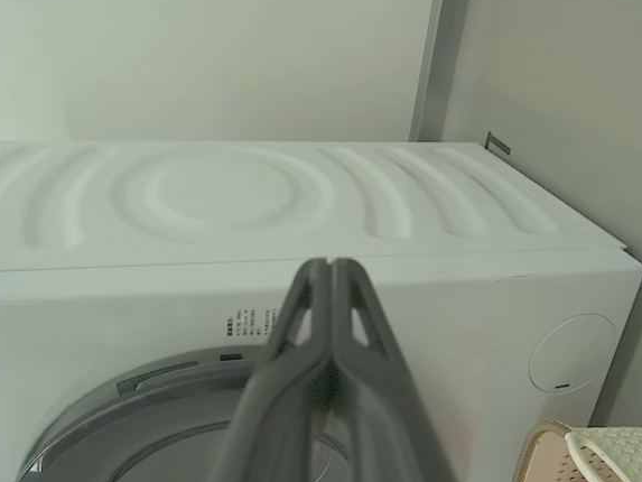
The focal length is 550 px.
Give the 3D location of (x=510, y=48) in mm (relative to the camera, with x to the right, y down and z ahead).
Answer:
(239, -243, 697)

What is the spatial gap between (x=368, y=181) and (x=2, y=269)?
0.355 metres

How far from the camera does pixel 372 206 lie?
21.53 inches

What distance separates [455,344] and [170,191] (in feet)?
0.995

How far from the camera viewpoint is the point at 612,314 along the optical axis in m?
0.531

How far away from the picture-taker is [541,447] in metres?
0.565

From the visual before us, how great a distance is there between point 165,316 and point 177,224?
98 millimetres

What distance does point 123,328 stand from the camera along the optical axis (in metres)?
0.412

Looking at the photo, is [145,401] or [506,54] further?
[506,54]

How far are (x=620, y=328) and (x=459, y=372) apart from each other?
0.163 metres

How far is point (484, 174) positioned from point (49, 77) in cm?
55.8

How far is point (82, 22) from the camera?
2.253 feet

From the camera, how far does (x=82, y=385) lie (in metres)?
0.425

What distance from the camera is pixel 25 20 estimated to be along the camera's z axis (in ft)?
2.182

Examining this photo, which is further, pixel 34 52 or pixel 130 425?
pixel 34 52

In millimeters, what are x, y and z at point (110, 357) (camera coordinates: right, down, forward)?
(-161, 88, 419)

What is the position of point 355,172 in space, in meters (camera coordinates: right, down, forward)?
(0.037, -0.077, 0.615)

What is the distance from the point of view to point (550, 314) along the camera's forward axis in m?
0.517

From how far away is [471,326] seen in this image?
19.73 inches

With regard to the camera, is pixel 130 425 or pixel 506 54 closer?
pixel 130 425

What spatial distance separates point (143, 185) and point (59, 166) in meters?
0.094
